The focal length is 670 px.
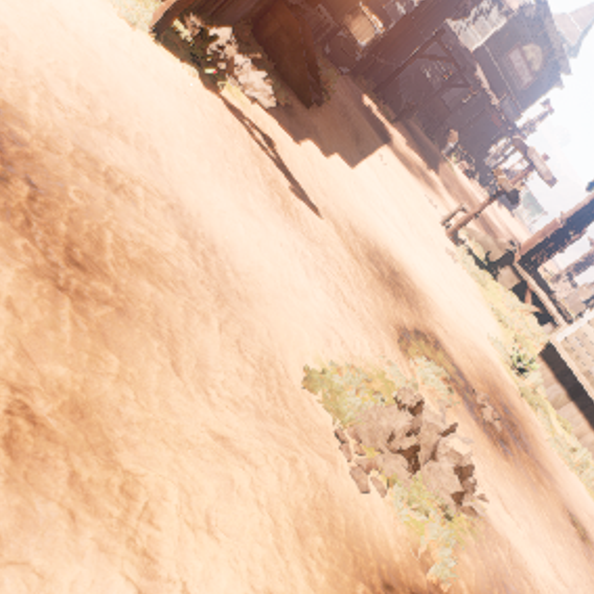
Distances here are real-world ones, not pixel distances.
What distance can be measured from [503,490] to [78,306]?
608cm

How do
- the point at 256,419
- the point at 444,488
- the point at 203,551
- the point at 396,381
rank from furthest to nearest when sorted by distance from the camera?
the point at 396,381 > the point at 444,488 > the point at 256,419 > the point at 203,551

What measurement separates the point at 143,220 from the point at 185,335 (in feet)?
3.96

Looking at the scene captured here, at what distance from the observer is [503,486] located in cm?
847

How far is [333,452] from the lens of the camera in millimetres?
5542

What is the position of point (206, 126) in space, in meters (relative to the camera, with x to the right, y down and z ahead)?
(-1.01, -1.99, 8.65)

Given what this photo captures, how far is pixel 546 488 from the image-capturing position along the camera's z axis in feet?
33.2

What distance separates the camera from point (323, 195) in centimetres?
1086

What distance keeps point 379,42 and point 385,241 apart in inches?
540

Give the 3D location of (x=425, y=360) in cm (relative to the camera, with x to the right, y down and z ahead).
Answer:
(183, 92, 929)

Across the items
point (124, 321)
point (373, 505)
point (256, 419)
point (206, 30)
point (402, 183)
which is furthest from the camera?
point (402, 183)

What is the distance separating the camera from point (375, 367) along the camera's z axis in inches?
303

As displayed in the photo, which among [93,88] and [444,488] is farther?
[93,88]

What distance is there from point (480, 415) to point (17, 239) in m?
7.18

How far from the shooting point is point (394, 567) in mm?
5006

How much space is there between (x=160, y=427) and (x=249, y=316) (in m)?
2.09

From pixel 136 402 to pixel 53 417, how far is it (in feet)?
2.05

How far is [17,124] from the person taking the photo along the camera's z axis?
5.44 m

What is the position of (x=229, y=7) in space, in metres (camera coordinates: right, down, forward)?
(-1.01, -4.77, 12.23)

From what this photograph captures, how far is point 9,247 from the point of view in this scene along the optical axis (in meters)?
4.41

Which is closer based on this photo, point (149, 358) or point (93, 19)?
point (149, 358)

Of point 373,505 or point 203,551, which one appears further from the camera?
point 373,505

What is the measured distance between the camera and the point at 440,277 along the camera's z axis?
46.2 ft
